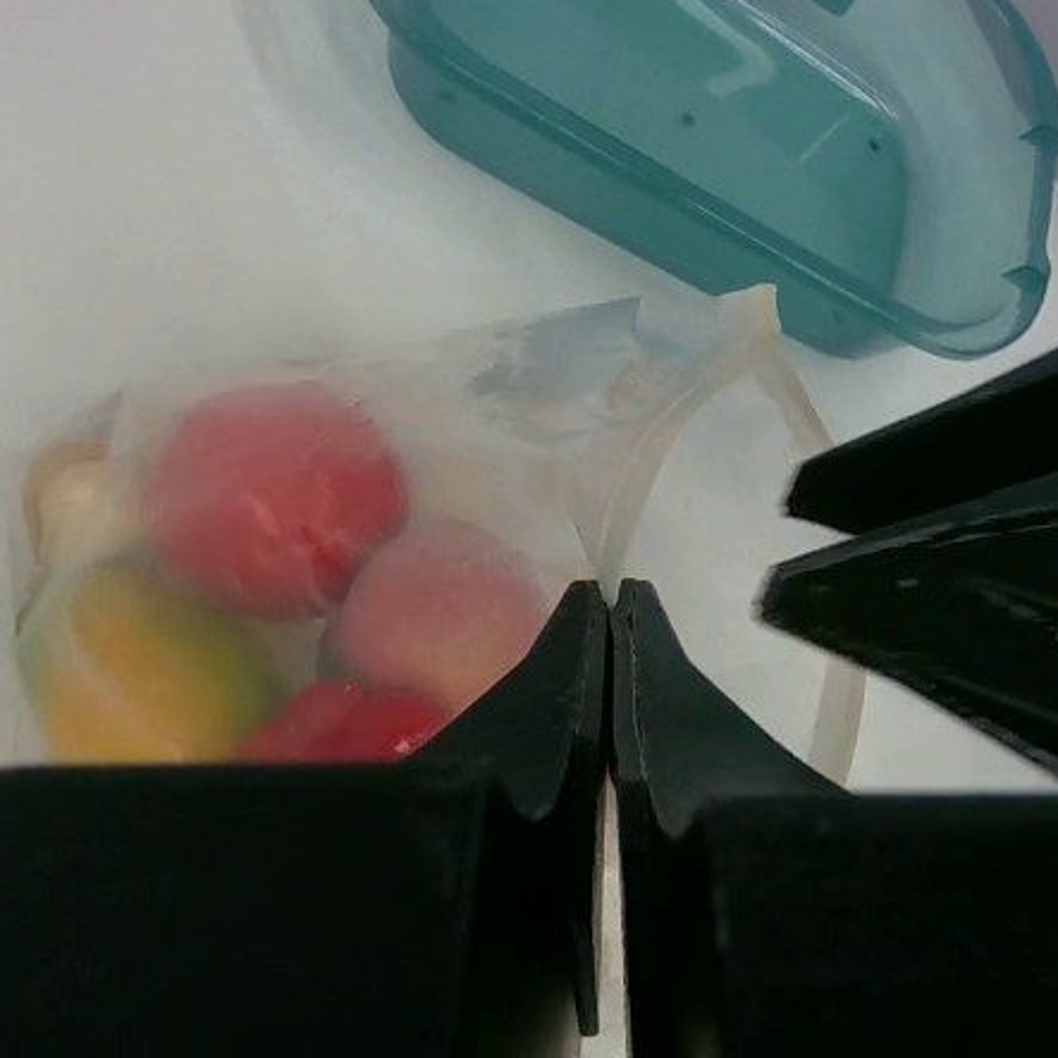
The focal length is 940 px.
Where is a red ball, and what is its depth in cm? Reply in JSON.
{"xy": [335, 722], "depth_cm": 26.3}
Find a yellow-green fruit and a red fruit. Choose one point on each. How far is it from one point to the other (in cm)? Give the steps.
Yellow-green fruit: pixel (144, 674), depth ≈ 26.9 cm
Red fruit: pixel (275, 486), depth ≈ 29.8 cm
Offset in the image plane ≈ 6.2 cm
Depth offset = 29.8 - 26.9 = 2.9 cm
Distance = sqrt(offset in the image plane^2 + depth offset^2) = sqrt(6.2^2 + 2.9^2) = 6.8 cm
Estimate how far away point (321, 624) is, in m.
0.29
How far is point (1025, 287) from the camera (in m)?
0.47
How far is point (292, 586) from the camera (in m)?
0.29
